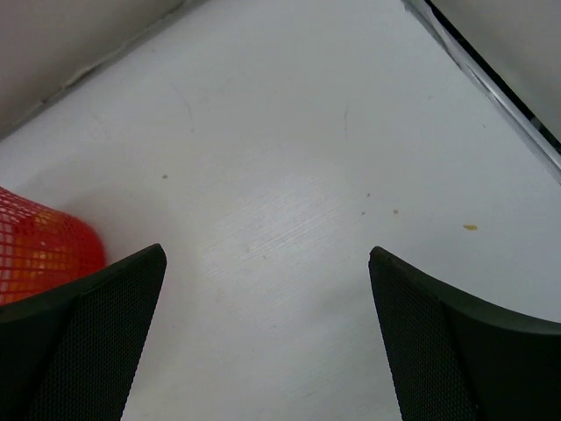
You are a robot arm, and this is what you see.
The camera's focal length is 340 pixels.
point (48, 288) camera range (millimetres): 349
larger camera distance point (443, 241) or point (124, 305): point (443, 241)
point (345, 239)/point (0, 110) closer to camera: point (345, 239)
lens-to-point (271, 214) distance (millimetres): 424
